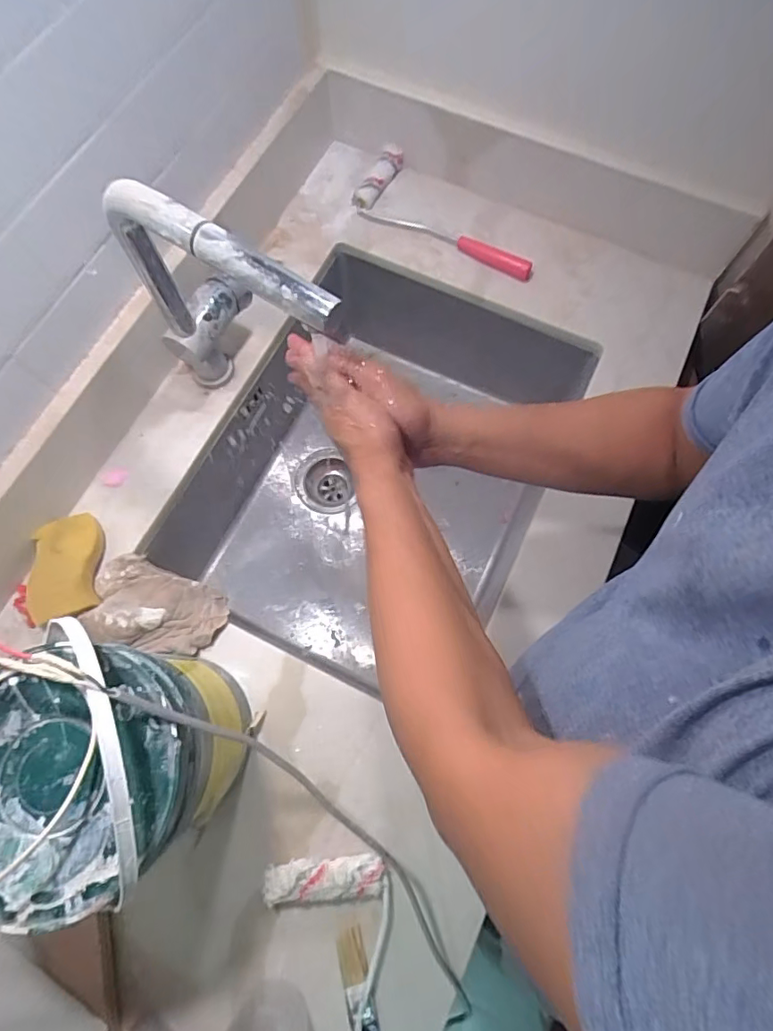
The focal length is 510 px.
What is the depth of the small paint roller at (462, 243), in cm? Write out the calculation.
Edges: (378, 155), (527, 282)
True size ≈ 28.0 cm
Size in the image = √((527 − 378)² + (282 − 155)²) = 196 px
Distance from the camera = focal length × true size / size in the image = 510 × 28.0 / 196 = 72.9 cm
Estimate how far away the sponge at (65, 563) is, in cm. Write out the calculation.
Edges: (71, 515), (58, 618)
True size ≈ 11.7 cm
Size in the image = √((71 − 58)² + (618 − 515)²) = 104 px
Distance from the camera = focal length × true size / size in the image = 510 × 11.7 / 104 = 57.4 cm
